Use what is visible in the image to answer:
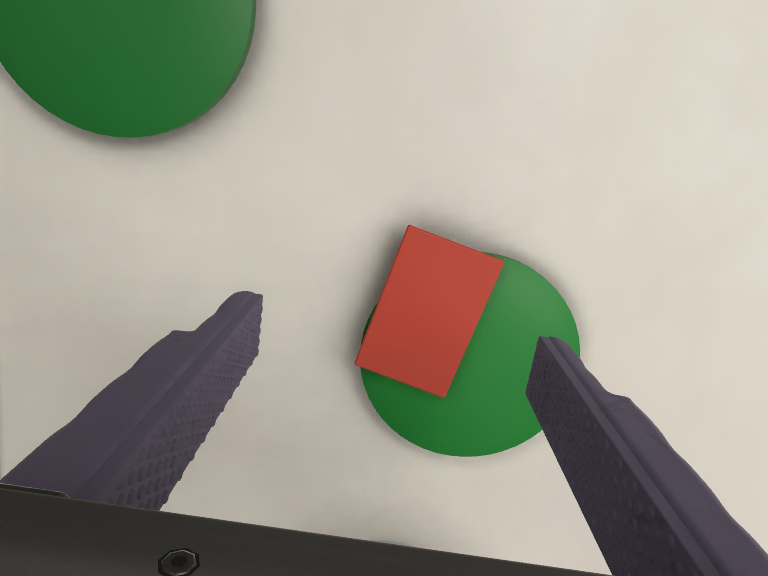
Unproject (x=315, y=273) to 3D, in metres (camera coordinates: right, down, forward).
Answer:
(-0.034, -0.007, 0.279)

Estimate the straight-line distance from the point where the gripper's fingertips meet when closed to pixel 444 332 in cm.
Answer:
6.6

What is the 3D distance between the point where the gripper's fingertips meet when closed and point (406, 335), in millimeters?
63

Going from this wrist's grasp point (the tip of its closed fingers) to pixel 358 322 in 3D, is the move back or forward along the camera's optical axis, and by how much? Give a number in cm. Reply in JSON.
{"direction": "forward", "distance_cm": 7.8}

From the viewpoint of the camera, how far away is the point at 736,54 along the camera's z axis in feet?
0.81

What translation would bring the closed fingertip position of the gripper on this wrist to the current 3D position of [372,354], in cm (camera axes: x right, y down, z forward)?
(-1.0, 1.1, 6.6)

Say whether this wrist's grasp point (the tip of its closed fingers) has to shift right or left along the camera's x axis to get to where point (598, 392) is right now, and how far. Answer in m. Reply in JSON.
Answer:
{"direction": "right", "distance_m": 0.057}

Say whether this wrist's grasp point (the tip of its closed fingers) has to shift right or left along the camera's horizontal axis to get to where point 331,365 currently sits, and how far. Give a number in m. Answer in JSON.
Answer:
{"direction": "left", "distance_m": 0.032}

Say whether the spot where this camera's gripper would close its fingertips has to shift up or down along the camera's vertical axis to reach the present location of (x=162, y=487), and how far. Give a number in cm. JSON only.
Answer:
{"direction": "down", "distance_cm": 2.3}

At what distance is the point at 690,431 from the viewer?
0.975 feet

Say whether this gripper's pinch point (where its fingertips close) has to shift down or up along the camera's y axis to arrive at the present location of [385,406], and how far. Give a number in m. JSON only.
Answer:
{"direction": "down", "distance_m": 0.040}

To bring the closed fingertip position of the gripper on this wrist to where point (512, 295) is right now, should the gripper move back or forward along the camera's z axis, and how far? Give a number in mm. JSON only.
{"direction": "forward", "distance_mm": 59}

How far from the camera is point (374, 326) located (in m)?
0.27

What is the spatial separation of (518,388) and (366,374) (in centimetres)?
7.6

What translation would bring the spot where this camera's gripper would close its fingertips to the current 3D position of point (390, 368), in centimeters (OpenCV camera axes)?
(-0.2, 1.8, 6.7)

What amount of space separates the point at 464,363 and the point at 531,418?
4.6 centimetres

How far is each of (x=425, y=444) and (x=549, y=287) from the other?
0.10 metres

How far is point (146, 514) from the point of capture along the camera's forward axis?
73mm

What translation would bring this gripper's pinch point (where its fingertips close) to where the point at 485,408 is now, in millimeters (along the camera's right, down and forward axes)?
(46, 40, 74)

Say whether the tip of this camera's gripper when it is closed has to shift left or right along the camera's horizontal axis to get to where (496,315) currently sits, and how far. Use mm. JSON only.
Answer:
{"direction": "right", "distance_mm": 49}
